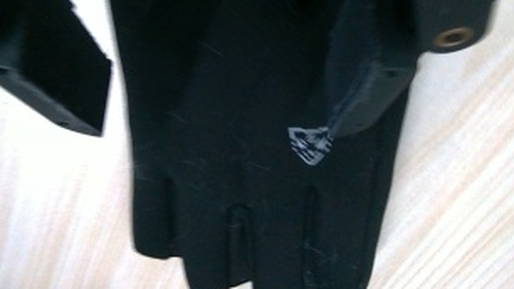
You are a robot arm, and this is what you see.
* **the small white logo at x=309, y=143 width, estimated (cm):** 1.5
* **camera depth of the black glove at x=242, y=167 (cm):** 15.5
